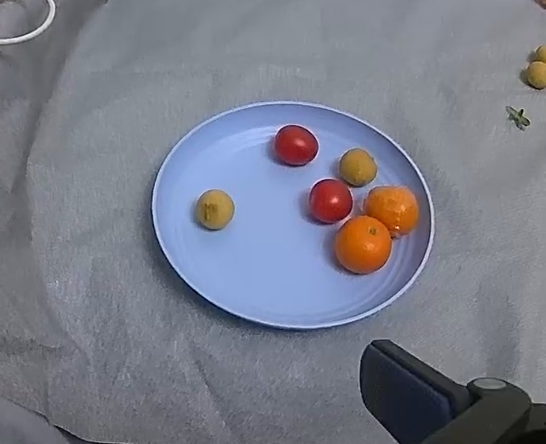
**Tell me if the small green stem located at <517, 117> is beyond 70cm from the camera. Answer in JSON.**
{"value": false}

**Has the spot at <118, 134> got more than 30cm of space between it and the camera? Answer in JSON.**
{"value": true}

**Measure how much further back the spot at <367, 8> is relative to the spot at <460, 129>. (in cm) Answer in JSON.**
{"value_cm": 9.8}

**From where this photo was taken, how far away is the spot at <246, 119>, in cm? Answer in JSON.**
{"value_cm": 47.2}

